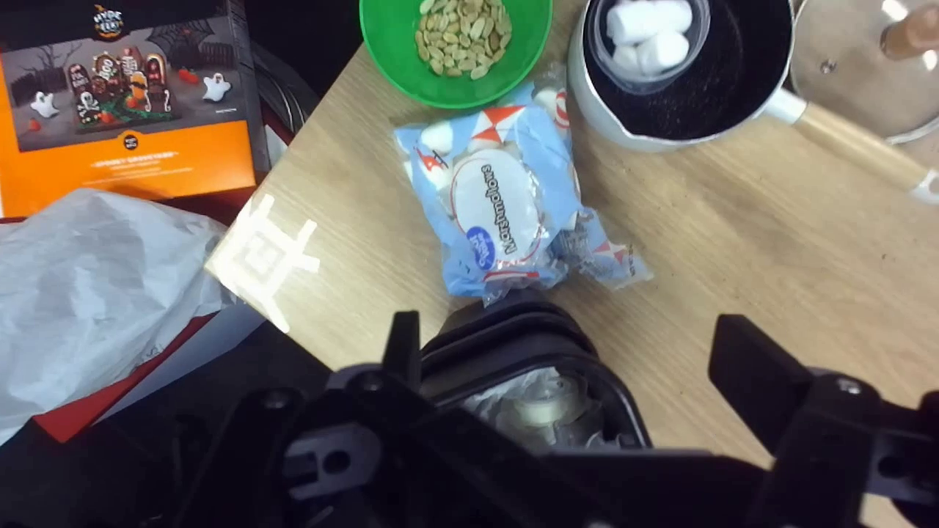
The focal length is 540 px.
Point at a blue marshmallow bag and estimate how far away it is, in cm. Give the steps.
Location: (490, 163)
Endpoints: (480, 111), (551, 286)
Span in the image = sqrt((551 - 480)^2 + (286 - 111)^2) = 189 px
True span ≈ 16.1 cm
Depth = focal length * true span / span in the image = 540 * 16.1 / 189 = 46.0 cm
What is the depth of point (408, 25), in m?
0.496
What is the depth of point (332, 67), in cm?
126.2
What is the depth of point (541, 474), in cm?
8.0
